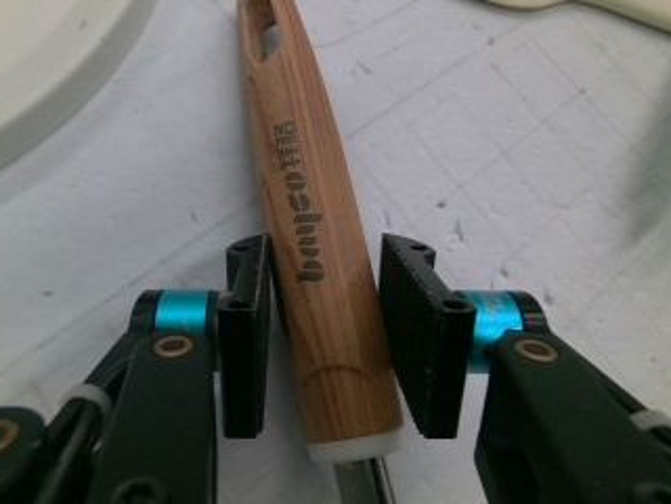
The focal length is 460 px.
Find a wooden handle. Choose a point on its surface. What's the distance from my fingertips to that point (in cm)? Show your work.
Where the fingertips would meet: at (319, 281), depth ≈ 11.4 cm
Wooden handle: at (351, 408), depth ≈ 8.2 cm
Ahead = object depth - fingertip depth = 8.2 - 11.4 = -3.2 cm
Right of the fingertips ≈ 0.3 cm
Down from the fingertips ≈ 2.1 cm
Distance = sqrt(ahead^2 + right^2 + down^2) = sqrt((-3.2)^2 + 0.3^2 + 2.1^2) = 3.8 cm
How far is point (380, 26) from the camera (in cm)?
14.1
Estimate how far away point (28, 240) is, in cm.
10.9
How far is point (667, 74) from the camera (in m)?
0.152
